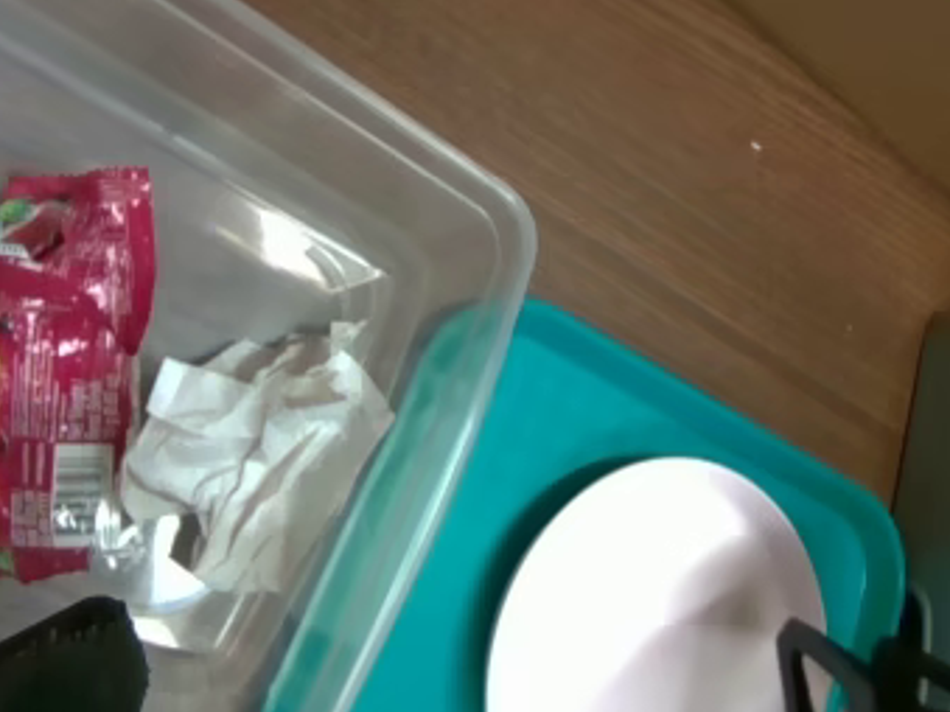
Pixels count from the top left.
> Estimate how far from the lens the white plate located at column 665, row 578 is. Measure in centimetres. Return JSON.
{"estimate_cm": 42.1}
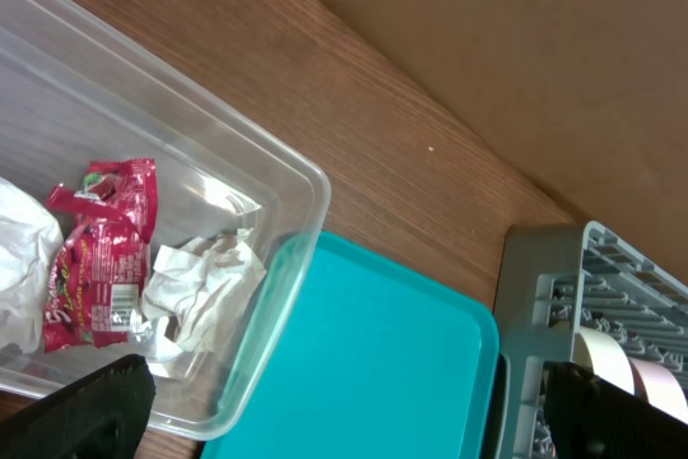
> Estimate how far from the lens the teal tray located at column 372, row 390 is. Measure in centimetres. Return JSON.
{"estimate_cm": 41.1}
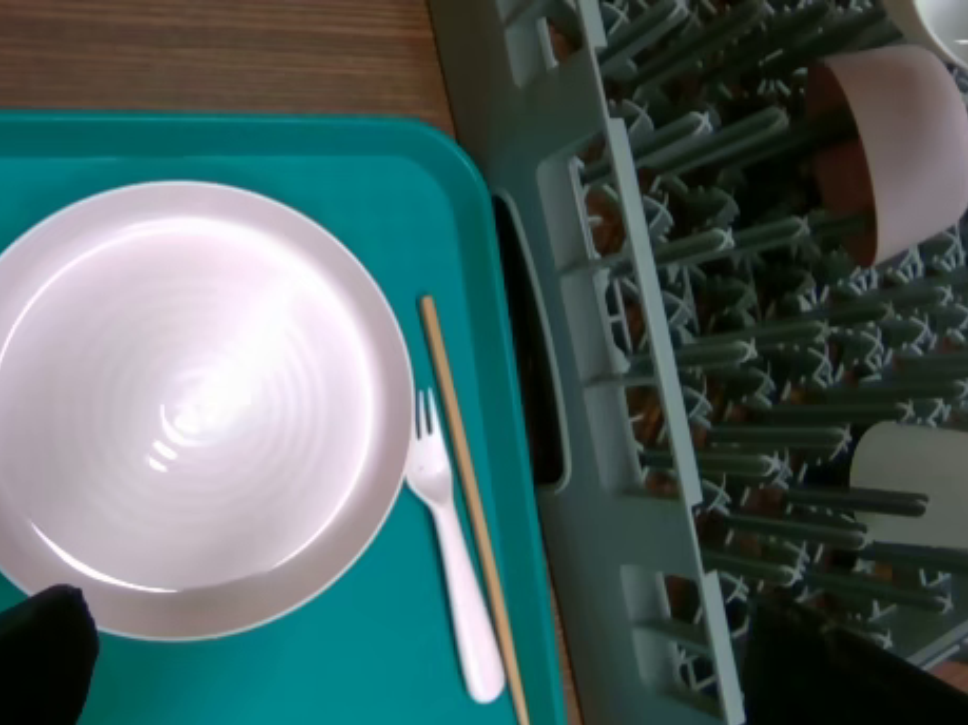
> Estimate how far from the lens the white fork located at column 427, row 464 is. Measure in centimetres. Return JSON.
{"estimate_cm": 33.0}
